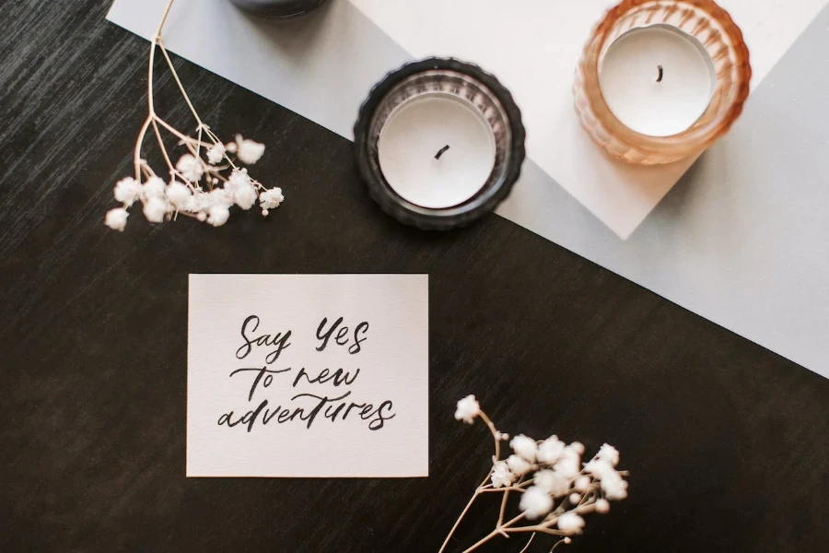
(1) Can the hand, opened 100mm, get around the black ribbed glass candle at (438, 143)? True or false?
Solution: True
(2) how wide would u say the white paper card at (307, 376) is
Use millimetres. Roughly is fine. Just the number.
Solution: 90
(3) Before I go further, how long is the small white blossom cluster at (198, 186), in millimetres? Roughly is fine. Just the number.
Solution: 59
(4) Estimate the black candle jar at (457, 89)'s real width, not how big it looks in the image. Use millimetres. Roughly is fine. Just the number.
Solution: 58
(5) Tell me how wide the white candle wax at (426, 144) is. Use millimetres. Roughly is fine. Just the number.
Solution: 41
